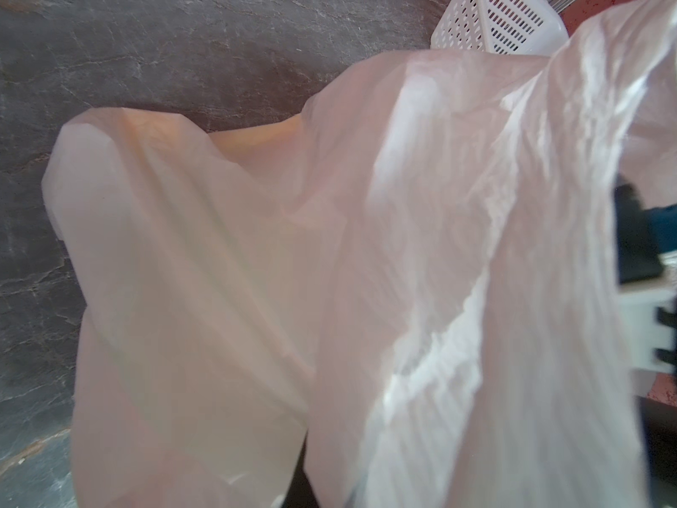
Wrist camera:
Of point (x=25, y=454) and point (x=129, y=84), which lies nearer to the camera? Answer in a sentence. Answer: Point (x=25, y=454) is the nearer one.
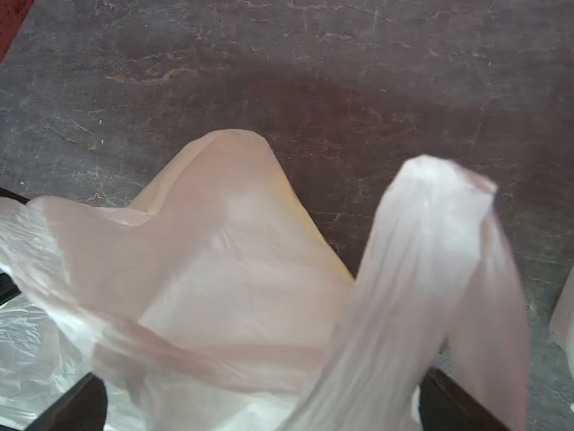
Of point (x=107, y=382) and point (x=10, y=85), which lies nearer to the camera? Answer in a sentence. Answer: Point (x=107, y=382) is the nearer one.
